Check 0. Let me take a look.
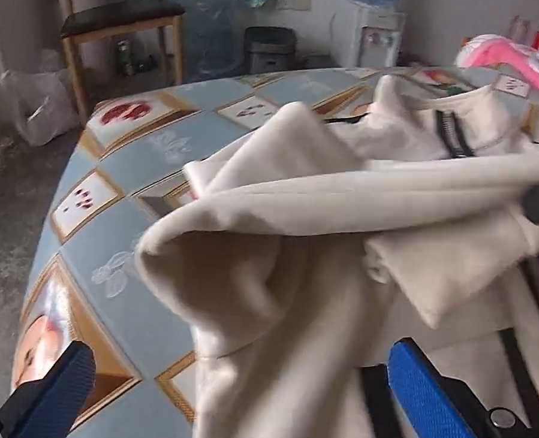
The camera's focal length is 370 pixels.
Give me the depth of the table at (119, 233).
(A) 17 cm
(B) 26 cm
(B)
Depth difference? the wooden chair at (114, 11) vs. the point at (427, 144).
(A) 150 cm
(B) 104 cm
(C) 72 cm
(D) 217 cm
(C)
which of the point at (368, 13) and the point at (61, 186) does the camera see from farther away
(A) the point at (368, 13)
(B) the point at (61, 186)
(A)
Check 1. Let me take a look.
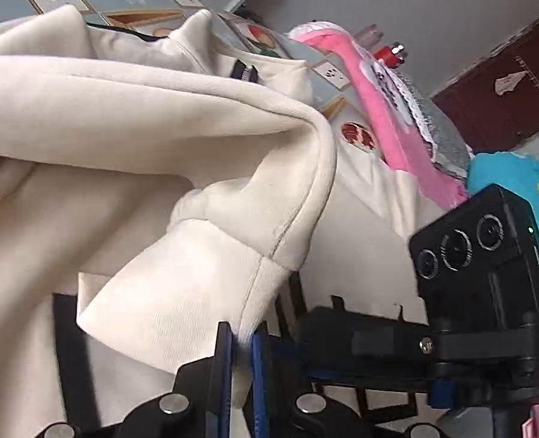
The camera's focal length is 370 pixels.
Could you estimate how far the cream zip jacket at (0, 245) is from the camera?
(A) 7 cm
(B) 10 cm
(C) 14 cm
(C)
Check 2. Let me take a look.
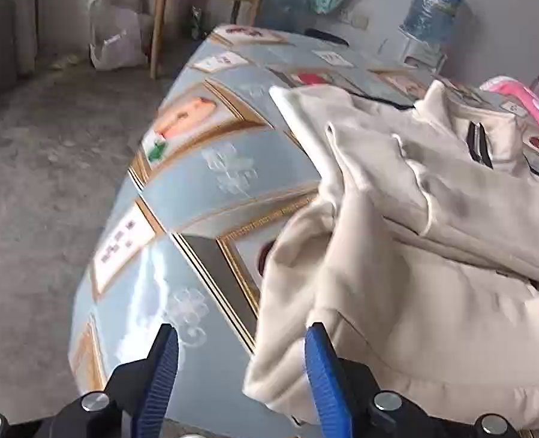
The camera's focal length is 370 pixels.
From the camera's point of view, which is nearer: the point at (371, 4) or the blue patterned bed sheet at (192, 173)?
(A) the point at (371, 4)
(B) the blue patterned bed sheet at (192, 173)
(B)
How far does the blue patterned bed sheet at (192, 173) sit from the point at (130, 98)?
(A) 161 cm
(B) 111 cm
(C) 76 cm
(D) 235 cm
(B)
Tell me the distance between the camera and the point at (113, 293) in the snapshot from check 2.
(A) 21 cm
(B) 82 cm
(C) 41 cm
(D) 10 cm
(A)
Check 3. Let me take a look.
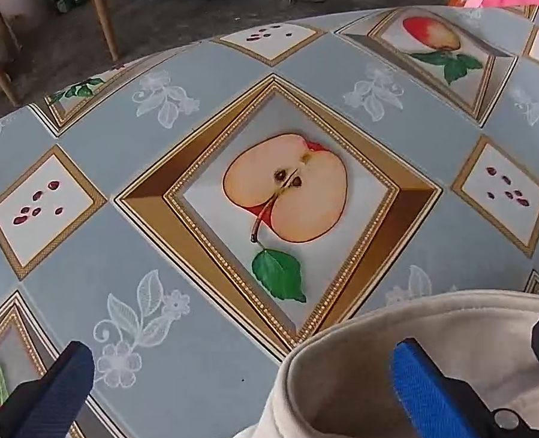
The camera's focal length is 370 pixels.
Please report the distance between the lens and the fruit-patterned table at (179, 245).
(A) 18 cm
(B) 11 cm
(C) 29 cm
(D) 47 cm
(A)
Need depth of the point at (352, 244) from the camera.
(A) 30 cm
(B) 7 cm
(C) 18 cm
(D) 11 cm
(C)
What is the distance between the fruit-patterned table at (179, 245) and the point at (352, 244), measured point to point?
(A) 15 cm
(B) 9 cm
(B)
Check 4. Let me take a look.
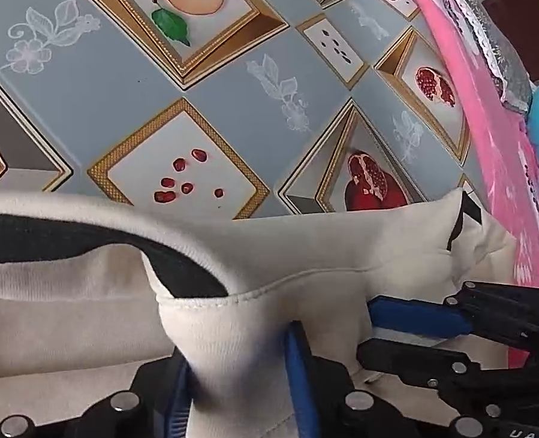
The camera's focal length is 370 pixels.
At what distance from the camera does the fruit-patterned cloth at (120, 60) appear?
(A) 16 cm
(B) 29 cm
(A)
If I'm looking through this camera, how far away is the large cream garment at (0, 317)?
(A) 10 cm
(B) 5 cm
(A)
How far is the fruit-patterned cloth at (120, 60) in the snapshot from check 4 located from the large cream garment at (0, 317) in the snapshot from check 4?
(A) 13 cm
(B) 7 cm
(A)
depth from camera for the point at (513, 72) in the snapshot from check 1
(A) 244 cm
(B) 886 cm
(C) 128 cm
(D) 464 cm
(A)
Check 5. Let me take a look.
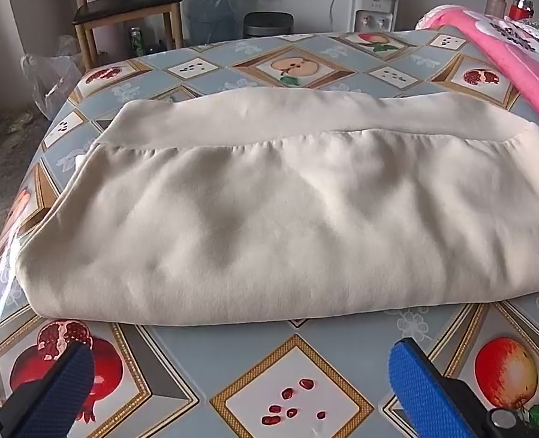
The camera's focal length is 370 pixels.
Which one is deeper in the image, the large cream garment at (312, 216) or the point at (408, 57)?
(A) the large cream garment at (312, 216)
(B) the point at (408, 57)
(B)
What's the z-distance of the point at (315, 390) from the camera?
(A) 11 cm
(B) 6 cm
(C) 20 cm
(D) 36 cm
(C)
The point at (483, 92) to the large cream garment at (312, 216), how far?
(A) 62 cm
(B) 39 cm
(B)
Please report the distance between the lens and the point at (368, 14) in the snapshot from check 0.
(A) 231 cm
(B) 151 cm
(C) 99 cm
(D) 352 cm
(B)
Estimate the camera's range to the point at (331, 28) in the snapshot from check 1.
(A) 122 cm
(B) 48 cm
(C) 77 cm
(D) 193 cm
(C)
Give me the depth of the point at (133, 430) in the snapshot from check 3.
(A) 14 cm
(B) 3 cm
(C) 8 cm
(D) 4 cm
(A)
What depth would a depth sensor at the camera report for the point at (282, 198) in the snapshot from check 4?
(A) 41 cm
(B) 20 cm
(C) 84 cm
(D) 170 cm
(B)
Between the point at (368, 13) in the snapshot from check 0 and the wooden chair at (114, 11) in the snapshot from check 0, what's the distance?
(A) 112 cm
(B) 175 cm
(A)
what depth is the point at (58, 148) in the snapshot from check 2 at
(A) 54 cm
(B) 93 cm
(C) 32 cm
(B)
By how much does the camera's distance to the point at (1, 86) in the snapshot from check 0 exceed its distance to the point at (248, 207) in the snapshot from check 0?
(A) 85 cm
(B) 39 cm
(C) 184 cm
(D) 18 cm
(A)
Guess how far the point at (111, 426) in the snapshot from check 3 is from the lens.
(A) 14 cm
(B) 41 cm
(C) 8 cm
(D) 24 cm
(A)
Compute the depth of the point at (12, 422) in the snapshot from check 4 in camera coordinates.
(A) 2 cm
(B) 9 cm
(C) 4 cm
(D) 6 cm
(D)
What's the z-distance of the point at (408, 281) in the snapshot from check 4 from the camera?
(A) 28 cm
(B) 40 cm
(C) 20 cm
(C)
